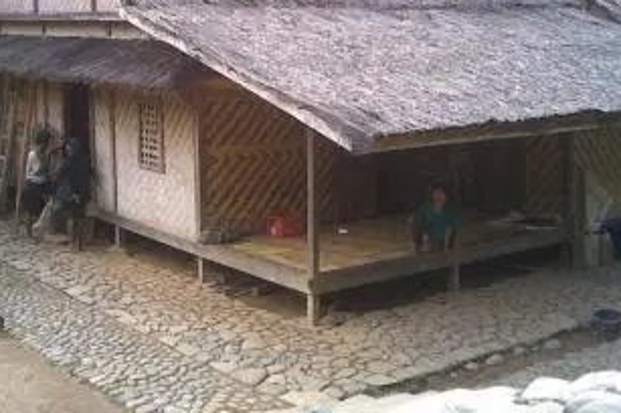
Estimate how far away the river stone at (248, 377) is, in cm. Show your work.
Edge pixels: (233, 374), (267, 374)
Real size ≈ 28.8 cm
Size in pixels = 267 - 233 = 34 px
Focal length ≈ 910 px
Distance from the camera = focal length · real size / size in pixels = 910 · 28.8 / 34 = 770.8 cm
